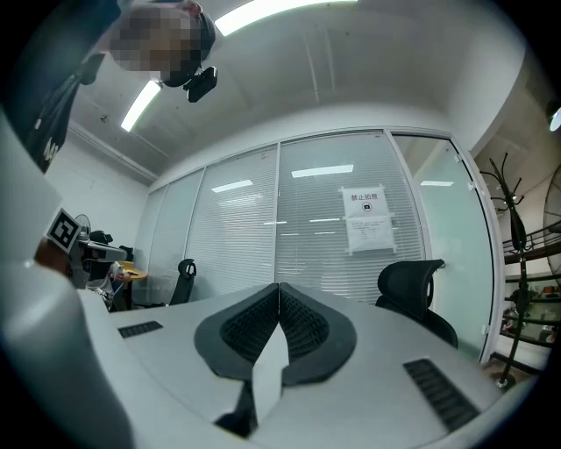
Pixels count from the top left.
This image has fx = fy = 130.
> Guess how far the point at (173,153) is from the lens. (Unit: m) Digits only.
2.509
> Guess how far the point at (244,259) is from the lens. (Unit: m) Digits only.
1.019
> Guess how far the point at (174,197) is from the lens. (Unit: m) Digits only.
1.756
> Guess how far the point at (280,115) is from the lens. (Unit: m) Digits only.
1.476
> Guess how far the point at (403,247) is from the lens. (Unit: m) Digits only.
0.670
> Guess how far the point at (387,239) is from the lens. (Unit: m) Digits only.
0.721
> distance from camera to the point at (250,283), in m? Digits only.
0.938
